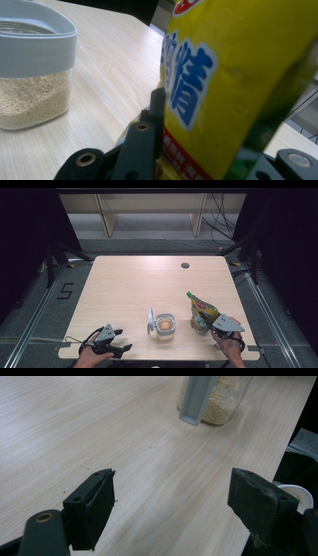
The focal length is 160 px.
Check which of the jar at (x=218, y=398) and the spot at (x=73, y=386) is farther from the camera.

spot at (x=73, y=386)

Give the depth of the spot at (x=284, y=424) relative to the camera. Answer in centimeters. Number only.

21.5

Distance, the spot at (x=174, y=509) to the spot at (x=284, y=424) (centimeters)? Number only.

19.6

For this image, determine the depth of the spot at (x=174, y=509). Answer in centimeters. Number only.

13.6

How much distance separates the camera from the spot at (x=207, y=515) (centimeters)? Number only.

13.6

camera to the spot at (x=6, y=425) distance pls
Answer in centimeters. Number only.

17.0

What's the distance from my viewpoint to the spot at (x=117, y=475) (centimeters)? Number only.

14.9

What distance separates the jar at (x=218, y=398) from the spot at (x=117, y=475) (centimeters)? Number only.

13.3

